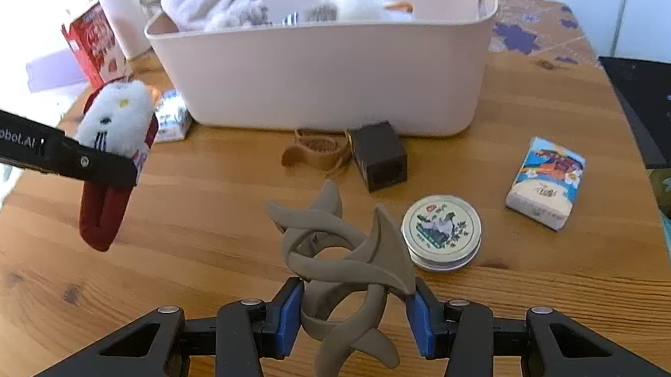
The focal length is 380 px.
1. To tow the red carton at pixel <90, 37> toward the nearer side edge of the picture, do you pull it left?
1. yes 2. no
1
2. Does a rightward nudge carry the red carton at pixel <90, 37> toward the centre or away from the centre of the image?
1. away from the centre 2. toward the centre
2
